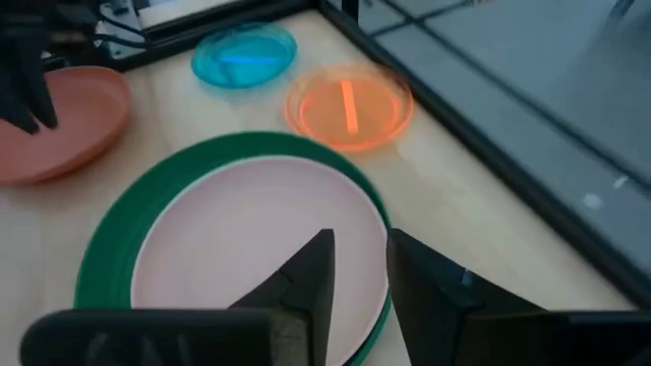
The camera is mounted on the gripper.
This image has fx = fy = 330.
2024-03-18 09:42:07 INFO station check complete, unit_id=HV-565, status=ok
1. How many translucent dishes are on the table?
There are two translucent dishes.
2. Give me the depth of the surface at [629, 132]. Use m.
1.421 meters
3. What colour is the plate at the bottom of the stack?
Dark green
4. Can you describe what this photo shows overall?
A camera looks past black gripper fingers at a pale wooden surface with several round plates and dishes on it. Two of them are stacked one on the other, and others sit further back. A dark frame borders the surface, with a grey floor beyond it.
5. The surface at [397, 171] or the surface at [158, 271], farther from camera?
The surface at [397, 171]
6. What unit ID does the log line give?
The unit ID is HV-565.
